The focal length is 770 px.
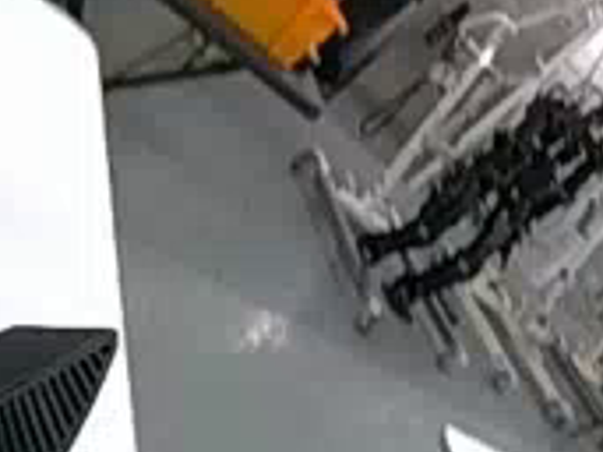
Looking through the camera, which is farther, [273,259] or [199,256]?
[273,259]

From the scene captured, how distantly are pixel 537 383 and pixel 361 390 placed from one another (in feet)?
6.157

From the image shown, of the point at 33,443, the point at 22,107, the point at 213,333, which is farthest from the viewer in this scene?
the point at 213,333

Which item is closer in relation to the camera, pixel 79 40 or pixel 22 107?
pixel 22 107

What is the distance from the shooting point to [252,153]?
354.6 centimetres

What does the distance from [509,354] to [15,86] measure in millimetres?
4065

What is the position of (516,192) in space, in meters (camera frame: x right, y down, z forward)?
(0.922, -0.144, 3.206)

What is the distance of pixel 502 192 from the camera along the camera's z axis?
3209 millimetres

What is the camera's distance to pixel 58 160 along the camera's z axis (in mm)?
661

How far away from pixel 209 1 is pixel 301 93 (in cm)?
27.1

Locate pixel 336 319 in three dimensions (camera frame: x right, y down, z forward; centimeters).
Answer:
(14.4, 35.6, 301.2)

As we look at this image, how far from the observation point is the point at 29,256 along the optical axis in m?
0.556

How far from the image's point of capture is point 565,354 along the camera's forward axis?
5.203 m

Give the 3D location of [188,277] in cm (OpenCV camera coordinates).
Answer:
(-33.6, 15.0, 240.4)

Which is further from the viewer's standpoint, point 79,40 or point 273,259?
point 273,259

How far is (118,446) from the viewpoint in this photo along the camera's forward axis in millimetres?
505

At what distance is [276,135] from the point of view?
13.053 feet

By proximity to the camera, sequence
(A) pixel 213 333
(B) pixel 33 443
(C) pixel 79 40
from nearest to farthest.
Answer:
(B) pixel 33 443 < (C) pixel 79 40 < (A) pixel 213 333

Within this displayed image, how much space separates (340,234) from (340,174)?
65.3 centimetres

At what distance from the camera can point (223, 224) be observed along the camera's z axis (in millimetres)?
2836

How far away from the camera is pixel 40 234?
0.580 meters

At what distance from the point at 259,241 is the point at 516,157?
3.604 feet

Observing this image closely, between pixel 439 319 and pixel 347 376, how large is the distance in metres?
1.044
